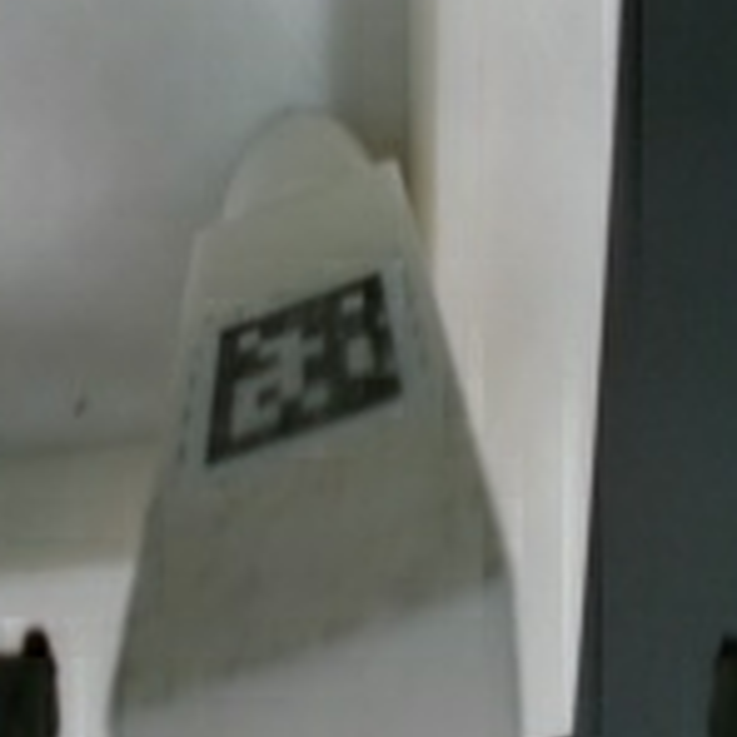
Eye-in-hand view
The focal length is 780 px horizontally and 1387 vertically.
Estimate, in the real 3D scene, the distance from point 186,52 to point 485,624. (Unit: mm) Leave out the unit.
91
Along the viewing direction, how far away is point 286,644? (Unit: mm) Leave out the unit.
63
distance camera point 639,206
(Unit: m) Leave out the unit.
0.154
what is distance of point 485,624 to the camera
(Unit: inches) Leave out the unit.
2.5
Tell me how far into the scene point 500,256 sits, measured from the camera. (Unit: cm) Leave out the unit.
12.1
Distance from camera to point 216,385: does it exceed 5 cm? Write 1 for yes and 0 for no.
1
